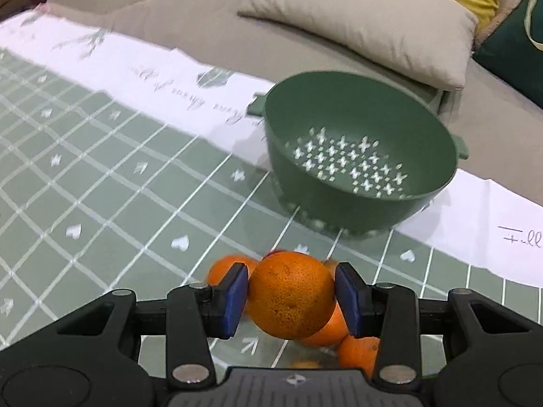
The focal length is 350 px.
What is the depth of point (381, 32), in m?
0.537
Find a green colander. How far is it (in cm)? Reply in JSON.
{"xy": [360, 154], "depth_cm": 42.1}
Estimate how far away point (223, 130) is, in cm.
40.7
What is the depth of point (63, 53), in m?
0.486
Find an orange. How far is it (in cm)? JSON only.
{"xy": [292, 288], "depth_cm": 14.5}
